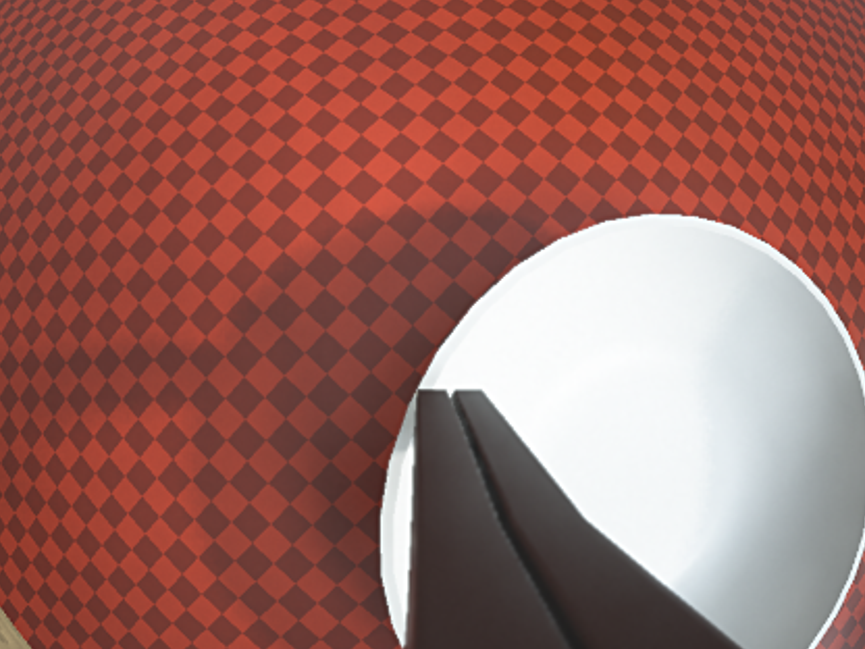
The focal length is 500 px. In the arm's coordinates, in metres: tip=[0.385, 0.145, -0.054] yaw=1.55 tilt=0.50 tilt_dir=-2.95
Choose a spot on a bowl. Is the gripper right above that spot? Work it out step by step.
Bowl: pixel (678, 419)
Where the gripper would land: (443, 414)
Offset right in the picture ≈ 0.076 m
Offset up in the picture ≈ -0.003 m
Picture right, in the arm's axes = (cos(yaw), sin(yaw)) = (cos(1.55), sin(1.55)) = (0.021, 1.000)
Picture up, in the arm's axes = (-sin(yaw), cos(yaw)) = (-1.000, 0.021)
Move = offset right × picture right + offset up × picture up = 0.076 × (0.021, 1.000) + (-0.003) × (-1.000, 0.021) = (0.005, 0.076) m
Goal = tip + move = (0.385, 0.145) + (0.005, 0.076) = (0.390, 0.221) m
Length of the move = √(0.005² + 0.076²) = 0.076 m
Lined up (within 0.02 m)? 0.076 ≥ 0.02, so no
